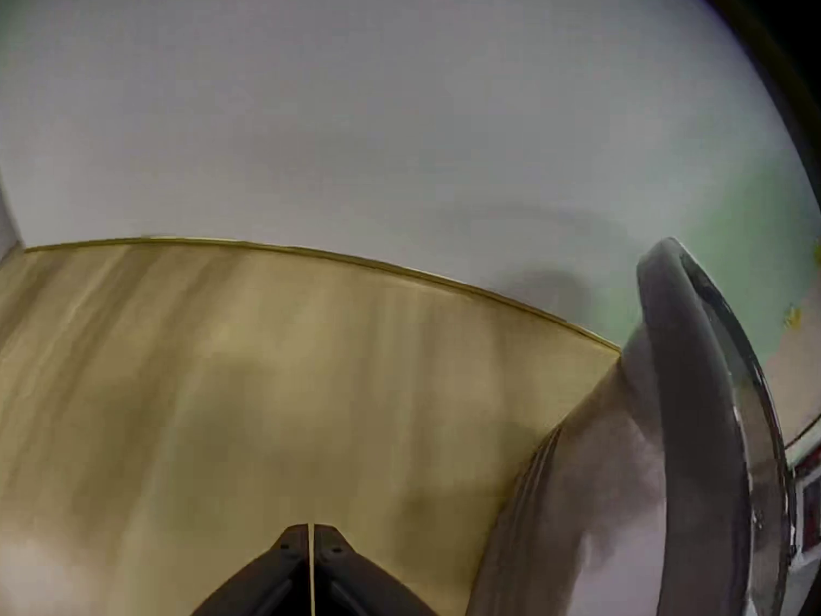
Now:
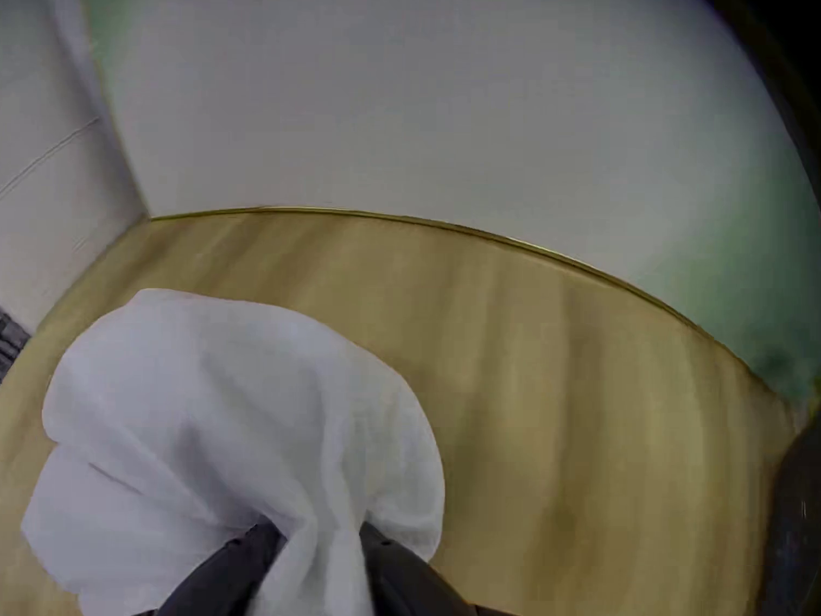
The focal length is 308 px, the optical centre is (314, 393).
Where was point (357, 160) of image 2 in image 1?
[258, 184]
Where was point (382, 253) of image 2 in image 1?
[286, 301]
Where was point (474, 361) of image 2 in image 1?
[399, 440]
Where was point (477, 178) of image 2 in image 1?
[401, 209]
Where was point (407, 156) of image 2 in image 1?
[319, 180]
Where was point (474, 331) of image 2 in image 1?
[396, 401]
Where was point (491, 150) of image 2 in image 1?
[422, 177]
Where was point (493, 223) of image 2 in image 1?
[413, 258]
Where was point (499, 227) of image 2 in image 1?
[419, 262]
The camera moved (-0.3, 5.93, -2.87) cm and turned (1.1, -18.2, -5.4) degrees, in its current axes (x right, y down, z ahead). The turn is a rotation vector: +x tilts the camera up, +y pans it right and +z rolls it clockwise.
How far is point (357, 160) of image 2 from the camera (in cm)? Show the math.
In image 1: (258, 184)
Lens distortion: too large to triangulate
Depth ≈ 23.7 cm
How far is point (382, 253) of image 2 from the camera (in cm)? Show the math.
In image 1: (286, 301)
Lens distortion: too large to triangulate
Depth ≈ 25.1 cm
